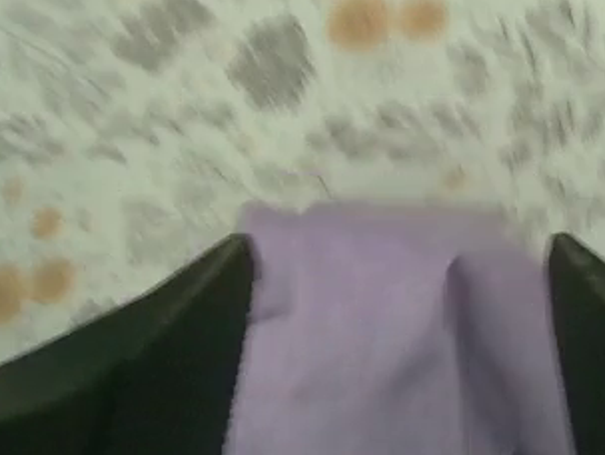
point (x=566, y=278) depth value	12.7 centimetres
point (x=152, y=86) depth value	51.7 centimetres
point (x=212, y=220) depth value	47.9 centimetres
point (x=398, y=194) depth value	43.4 centimetres
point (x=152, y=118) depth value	51.2 centimetres
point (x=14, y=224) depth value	53.9 centimetres
